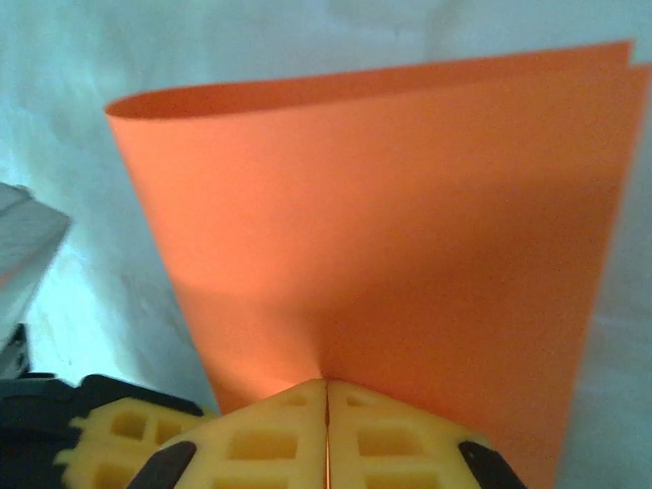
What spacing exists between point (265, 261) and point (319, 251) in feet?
0.049

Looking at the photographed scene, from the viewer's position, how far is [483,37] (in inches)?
2.56

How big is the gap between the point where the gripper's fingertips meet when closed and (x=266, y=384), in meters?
0.020

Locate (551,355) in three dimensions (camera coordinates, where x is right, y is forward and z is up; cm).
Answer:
(3.6, 6.4, -1.7)

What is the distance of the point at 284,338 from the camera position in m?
0.092

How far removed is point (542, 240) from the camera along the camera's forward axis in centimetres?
5.9

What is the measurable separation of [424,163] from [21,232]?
2.95 inches

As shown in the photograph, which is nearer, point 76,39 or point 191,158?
point 191,158

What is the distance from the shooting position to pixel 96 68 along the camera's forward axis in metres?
0.144

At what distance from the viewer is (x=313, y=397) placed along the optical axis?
80mm

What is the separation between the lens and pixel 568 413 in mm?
68

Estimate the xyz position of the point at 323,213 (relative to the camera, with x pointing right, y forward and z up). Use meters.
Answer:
(-0.001, 0.073, 0.006)

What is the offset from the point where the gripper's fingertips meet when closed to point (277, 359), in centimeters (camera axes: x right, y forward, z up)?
(-1.2, 0.3, 0.9)

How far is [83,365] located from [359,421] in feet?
0.693

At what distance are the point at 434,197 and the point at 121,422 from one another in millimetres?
113

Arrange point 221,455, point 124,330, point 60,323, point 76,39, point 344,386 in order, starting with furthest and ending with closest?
1. point 60,323
2. point 124,330
3. point 76,39
4. point 344,386
5. point 221,455

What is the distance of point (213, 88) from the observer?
10.5 cm

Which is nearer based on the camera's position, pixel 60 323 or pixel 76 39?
pixel 76 39

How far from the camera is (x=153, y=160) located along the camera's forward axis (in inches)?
4.04

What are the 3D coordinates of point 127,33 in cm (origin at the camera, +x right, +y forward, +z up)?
(-6.3, 12.7, 6.9)

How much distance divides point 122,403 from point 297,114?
105 mm

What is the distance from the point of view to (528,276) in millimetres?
61

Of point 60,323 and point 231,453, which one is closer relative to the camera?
point 231,453

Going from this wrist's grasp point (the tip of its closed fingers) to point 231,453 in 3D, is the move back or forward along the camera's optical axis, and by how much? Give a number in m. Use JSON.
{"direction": "back", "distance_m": 0.030}

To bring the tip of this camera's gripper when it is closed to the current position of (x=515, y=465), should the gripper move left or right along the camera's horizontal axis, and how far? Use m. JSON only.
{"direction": "right", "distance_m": 0.034}

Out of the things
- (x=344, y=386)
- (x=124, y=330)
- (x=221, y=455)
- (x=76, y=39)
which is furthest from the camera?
(x=124, y=330)
